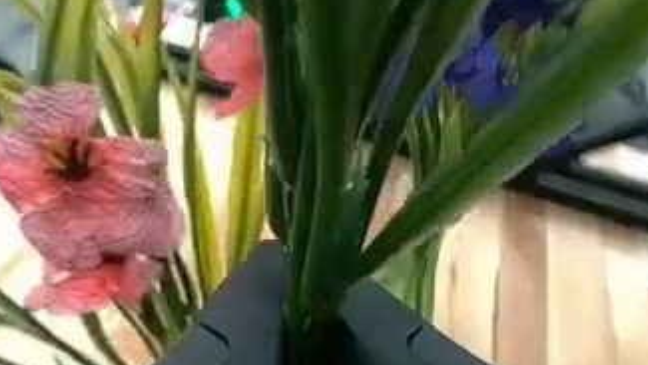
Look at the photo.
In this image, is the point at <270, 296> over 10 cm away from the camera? no
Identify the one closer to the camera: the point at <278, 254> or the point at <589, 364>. point at <278, 254>
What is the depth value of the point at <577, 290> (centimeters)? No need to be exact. 60
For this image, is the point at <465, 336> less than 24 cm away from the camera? no
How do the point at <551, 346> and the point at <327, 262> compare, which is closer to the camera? point at <327, 262>
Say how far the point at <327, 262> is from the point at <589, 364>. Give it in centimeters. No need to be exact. 50
